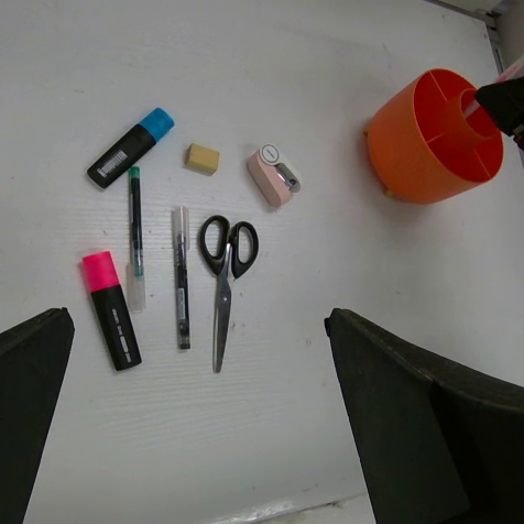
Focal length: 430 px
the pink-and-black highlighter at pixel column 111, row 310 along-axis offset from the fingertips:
5 inches
